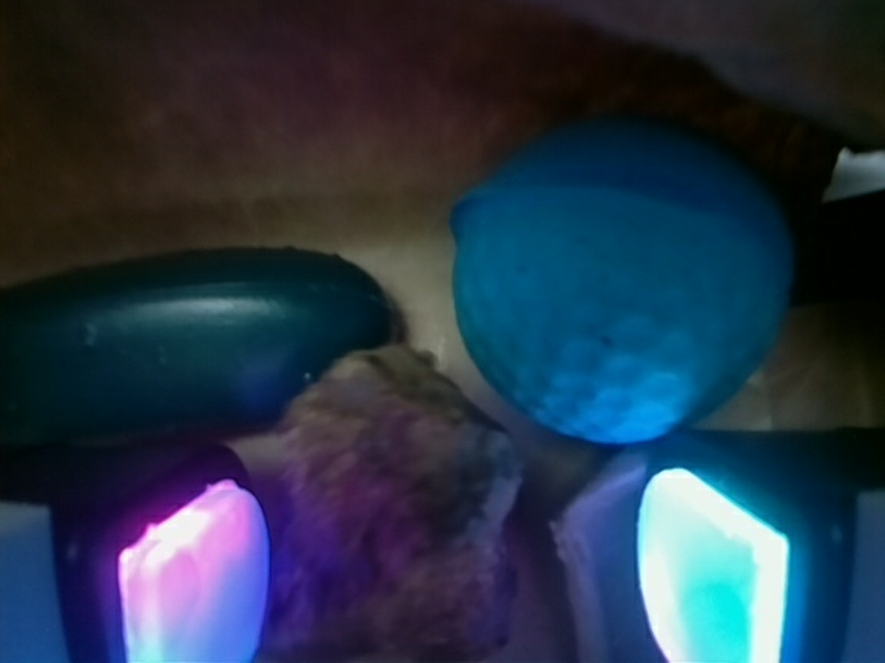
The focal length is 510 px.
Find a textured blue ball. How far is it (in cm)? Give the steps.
Location: (623, 284)
Edge pixels: (489, 381), (752, 174)
Span in the image = sqrt((752 - 489)^2 + (381 - 174)^2) = 335 px
Real span: about 3.6 cm
Depth = focal length * real span / span in the image = 510 * 3.6 / 335 = 5.5 cm
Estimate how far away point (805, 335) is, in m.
0.077
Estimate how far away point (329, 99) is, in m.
0.068
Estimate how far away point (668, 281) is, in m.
0.050
